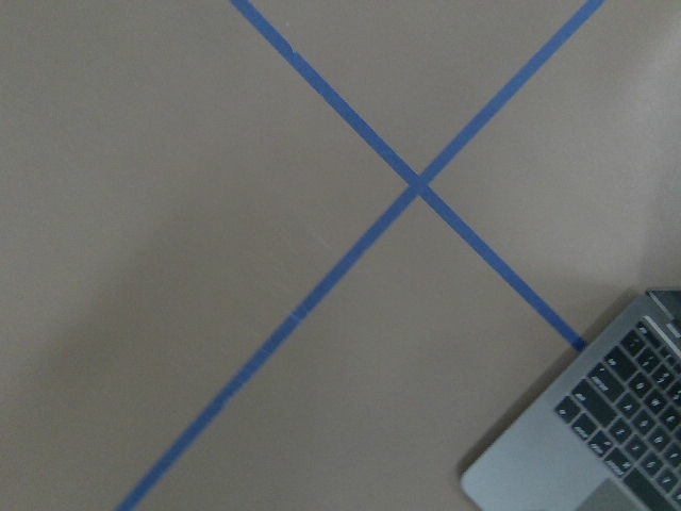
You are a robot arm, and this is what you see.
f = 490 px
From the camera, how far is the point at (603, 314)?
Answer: 38.9 cm
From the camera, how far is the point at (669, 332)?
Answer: 38.8 cm
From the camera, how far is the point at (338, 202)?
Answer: 37.8 cm
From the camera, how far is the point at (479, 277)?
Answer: 38.4 cm
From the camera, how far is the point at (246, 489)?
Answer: 37.4 cm
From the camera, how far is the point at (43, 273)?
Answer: 36.6 cm
